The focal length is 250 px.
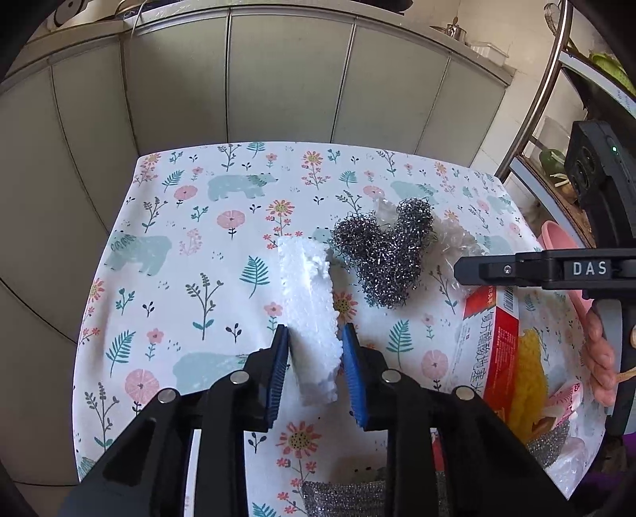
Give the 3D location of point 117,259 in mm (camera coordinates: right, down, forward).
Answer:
(-151, -8, 141)

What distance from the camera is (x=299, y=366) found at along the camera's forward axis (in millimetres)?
116

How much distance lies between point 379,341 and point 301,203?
5.04 inches

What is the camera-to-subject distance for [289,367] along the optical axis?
0.126 meters

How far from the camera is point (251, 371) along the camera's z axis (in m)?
0.081

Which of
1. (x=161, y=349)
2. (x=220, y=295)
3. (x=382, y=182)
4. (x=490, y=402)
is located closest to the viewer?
(x=490, y=402)

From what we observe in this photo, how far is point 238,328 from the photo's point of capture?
136 mm

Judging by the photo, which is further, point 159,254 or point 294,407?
point 159,254

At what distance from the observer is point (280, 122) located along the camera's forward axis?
771mm

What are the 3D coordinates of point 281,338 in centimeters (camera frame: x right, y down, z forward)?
(-1.6, 3.1, 10.8)

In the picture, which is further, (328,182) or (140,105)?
(140,105)

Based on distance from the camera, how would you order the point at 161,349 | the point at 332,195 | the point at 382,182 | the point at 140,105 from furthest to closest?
the point at 140,105, the point at 382,182, the point at 332,195, the point at 161,349

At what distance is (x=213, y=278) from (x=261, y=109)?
2.668 ft

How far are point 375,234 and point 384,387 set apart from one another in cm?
10.0

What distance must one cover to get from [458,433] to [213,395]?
0.249 ft

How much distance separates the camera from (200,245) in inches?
6.48

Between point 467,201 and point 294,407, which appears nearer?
point 294,407

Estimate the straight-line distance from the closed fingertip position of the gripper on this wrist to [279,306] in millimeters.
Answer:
31

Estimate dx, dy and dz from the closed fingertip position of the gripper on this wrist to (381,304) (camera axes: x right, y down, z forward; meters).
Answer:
(0.039, -0.015, 0.013)

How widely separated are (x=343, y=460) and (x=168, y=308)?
136 mm

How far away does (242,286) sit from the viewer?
15.2cm

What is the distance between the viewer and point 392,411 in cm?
6.5

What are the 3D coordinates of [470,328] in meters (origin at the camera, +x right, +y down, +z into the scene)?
(0.107, 0.040, 0.143)

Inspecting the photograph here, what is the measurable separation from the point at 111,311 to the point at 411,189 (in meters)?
0.298

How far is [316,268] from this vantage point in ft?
0.471

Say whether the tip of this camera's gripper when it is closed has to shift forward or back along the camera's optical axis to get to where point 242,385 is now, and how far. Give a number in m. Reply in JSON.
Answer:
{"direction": "back", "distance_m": 0.059}

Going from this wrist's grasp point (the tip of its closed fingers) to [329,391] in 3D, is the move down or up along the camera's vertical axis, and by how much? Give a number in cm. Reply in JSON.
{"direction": "down", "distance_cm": 2.6}
